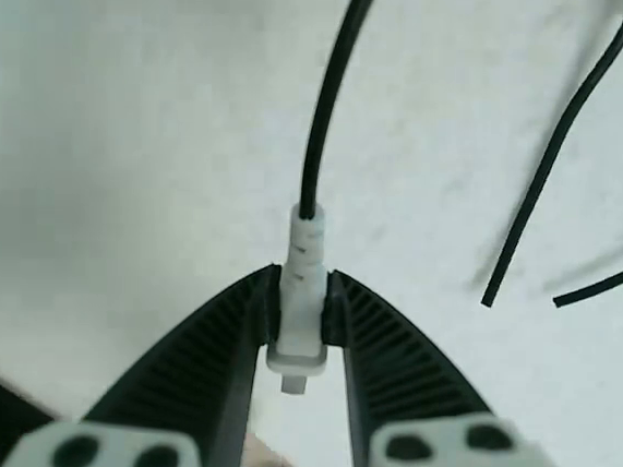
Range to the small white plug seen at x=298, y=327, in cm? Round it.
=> It's 13cm away.
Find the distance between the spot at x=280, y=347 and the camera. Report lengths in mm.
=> I'd estimate 129mm.
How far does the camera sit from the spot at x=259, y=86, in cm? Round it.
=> Somewhere near 20cm.
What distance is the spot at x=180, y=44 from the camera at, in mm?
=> It's 194mm away.
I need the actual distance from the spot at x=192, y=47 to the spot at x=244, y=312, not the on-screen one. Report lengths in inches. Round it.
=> About 5in.
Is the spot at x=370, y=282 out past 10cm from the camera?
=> Yes.
